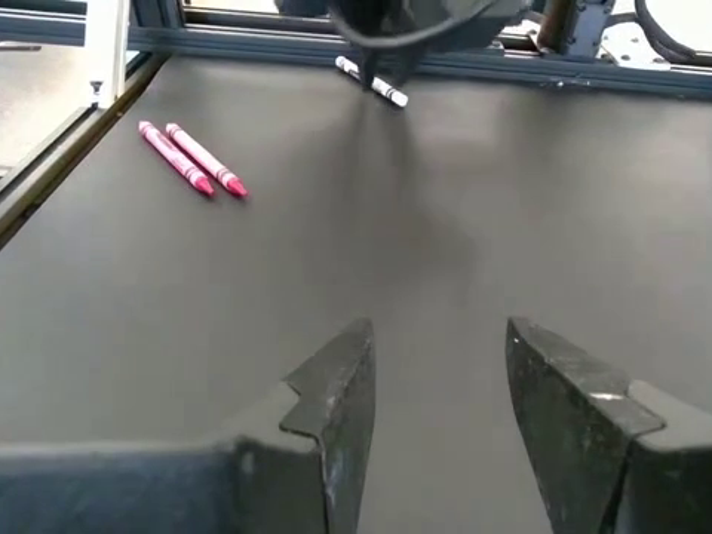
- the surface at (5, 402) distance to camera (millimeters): 183
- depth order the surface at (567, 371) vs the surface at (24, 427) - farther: surface at (24, 427)
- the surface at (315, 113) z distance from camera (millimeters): 354
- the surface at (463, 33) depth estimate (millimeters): 266
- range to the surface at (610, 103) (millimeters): 391
